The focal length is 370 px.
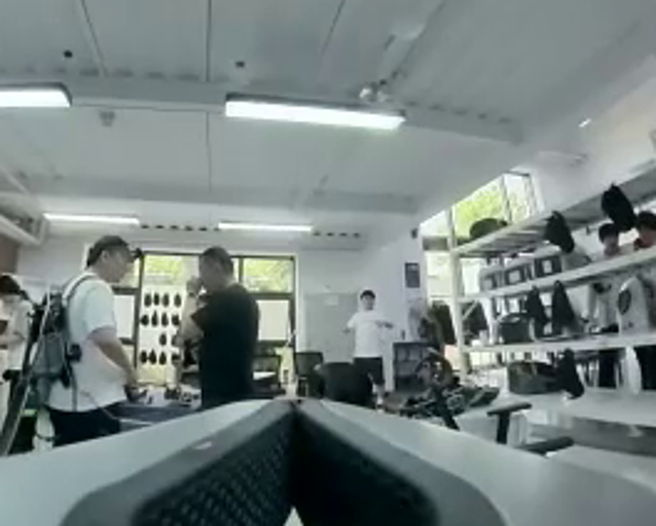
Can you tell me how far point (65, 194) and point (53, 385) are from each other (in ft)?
11.10

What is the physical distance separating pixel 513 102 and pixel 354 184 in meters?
2.12

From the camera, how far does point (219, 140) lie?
3352 mm

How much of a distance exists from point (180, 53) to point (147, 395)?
7.319 ft

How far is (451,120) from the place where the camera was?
300.3 centimetres

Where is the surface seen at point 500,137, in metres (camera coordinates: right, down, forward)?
(1.552, -1.082, 3.115)

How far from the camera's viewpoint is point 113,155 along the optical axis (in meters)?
3.46

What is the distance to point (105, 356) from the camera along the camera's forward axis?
159.2 cm

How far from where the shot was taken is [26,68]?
2.04 meters

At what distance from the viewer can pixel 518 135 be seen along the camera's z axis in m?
3.17

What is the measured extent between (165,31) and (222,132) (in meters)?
1.29

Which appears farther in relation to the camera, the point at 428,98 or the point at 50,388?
the point at 428,98

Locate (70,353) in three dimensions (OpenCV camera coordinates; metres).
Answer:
(-1.141, 0.436, 1.478)

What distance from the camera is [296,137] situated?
133.72 inches

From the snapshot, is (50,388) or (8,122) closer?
(50,388)

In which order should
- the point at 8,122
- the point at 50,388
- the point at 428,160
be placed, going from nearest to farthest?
the point at 50,388 < the point at 8,122 < the point at 428,160

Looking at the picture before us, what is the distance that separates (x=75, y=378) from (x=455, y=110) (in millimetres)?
3275

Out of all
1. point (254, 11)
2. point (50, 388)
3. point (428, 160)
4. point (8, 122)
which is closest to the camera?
point (50, 388)

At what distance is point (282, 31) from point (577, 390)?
2.86m

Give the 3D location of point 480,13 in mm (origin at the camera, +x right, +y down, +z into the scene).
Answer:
(961, -1483, 1935)

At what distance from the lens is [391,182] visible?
4536mm

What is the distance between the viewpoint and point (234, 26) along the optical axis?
198.0 centimetres
